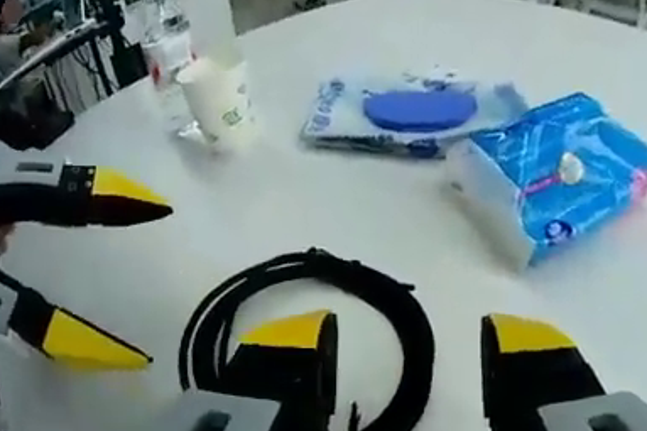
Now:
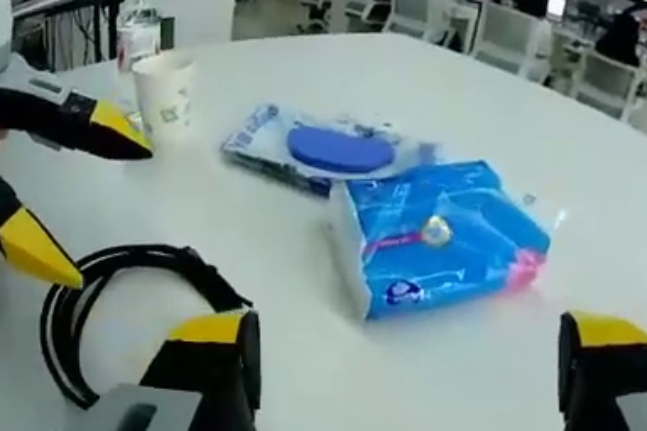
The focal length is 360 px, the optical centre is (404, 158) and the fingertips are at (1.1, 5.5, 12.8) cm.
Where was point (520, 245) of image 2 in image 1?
[635, 165]
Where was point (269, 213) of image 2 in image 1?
[380, 188]
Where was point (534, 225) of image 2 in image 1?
[643, 144]
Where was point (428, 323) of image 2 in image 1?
[575, 257]
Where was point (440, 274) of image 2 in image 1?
[581, 207]
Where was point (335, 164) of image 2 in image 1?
[424, 124]
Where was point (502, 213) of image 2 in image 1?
[615, 138]
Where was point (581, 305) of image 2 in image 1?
out of view
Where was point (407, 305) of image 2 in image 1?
[563, 243]
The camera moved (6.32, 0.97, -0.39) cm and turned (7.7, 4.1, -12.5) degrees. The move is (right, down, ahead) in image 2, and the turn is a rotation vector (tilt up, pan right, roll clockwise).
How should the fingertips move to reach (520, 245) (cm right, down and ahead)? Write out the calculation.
In image 1: (635, 165)
Lens distortion: too large to triangulate
Estimated depth: about 23.2 cm
Right of the camera: about 7.9 cm
Down from the camera: about 5.9 cm
Offset = (right, down, depth) - fingertips = (7.9, 5.9, 23.2) - (1.1, 5.5, 12.8) = (6.8, 0.4, 10.4) cm
Would closing now pinch that exact spot? no
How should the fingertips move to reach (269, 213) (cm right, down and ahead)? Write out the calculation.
In image 1: (380, 188)
Lens distortion: too large to triangulate
Estimated depth: about 27.5 cm
Right of the camera: about -10.9 cm
Down from the camera: about 4.5 cm
Offset = (right, down, depth) - fingertips = (-10.9, 4.5, 27.5) - (1.1, 5.5, 12.8) = (-12.0, -1.0, 14.7) cm
Would closing now pinch that exact spot? no
